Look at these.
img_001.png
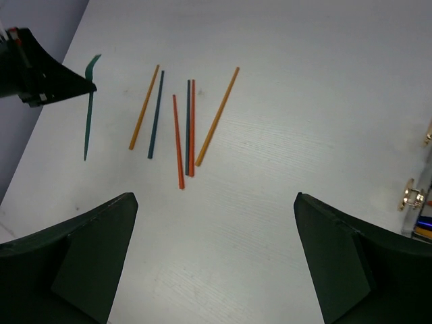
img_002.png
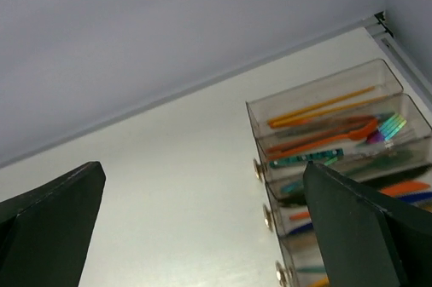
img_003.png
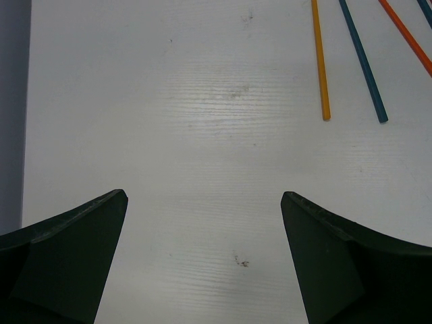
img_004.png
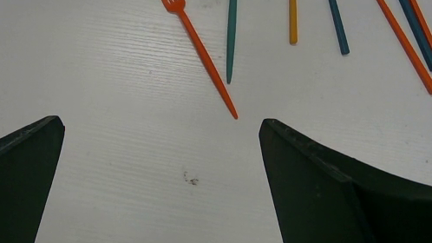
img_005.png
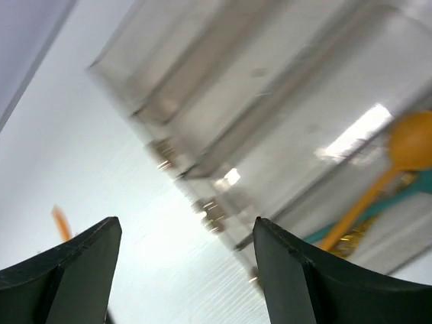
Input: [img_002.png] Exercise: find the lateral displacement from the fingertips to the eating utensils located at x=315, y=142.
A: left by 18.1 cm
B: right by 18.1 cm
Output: B
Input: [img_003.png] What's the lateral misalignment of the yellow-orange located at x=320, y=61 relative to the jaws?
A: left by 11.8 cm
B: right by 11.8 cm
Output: B
